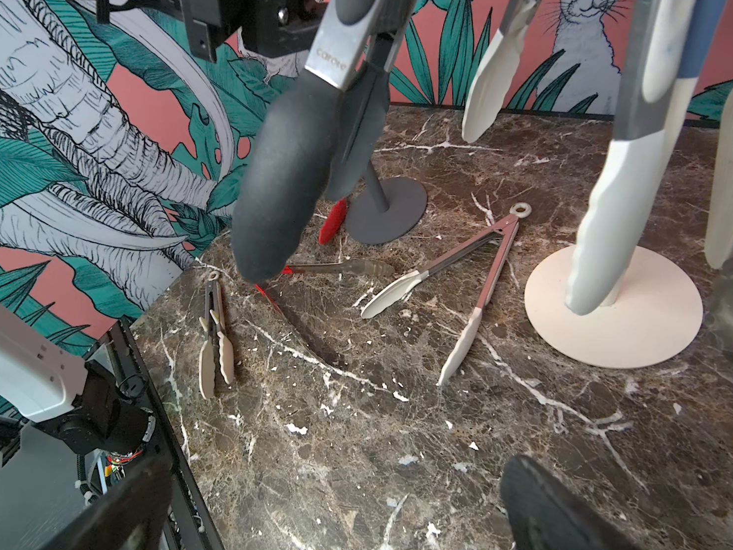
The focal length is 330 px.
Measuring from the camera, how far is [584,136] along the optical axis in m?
0.51

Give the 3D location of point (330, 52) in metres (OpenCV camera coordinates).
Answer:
(-0.014, -0.074, 0.120)

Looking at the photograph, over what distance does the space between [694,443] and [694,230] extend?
0.21 meters

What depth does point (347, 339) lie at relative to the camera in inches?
17.77

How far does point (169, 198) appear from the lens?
0.67 meters

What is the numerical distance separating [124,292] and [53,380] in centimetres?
38.0

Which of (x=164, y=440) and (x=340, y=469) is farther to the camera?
(x=164, y=440)

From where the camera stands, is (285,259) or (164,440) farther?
(164,440)

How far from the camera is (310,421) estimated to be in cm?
40.2

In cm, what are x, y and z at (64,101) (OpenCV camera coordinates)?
(-50.2, -26.9, 50.5)

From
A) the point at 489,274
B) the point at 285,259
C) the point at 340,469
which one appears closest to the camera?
the point at 285,259

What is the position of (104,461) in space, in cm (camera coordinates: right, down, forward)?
(-39.4, 26.1, 45.2)

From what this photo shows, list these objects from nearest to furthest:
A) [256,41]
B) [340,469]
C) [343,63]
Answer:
1. [343,63]
2. [256,41]
3. [340,469]

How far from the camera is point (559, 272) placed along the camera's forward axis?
0.40 metres

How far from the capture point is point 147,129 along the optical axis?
0.60m

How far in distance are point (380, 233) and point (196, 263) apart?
0.42 m

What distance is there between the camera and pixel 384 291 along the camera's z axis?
0.44 meters

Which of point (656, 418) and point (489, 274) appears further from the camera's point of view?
point (489, 274)

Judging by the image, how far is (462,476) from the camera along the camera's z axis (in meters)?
0.32

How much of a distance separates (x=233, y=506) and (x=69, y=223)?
55.7cm

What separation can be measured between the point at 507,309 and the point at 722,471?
191mm

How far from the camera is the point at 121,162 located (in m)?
0.59

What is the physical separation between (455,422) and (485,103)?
0.898ft
